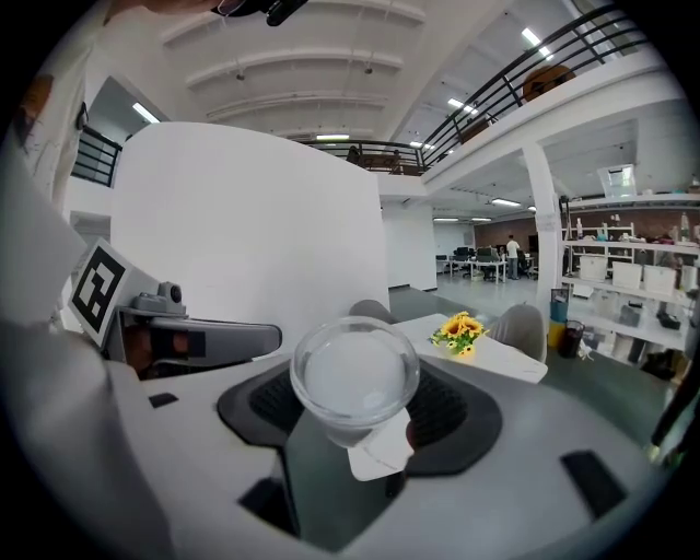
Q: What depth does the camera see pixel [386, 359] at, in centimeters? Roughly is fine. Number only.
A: 8
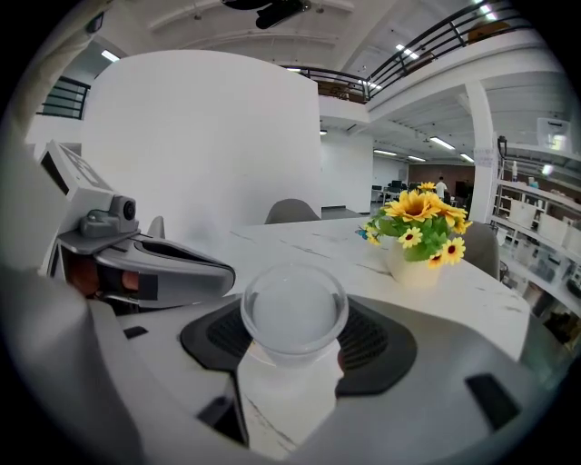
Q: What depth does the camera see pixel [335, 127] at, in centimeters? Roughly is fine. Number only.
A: 339
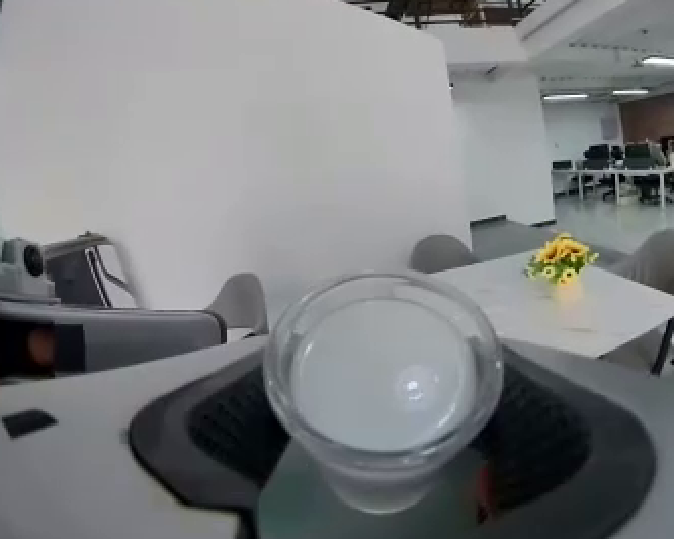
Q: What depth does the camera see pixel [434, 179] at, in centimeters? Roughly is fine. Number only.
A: 187
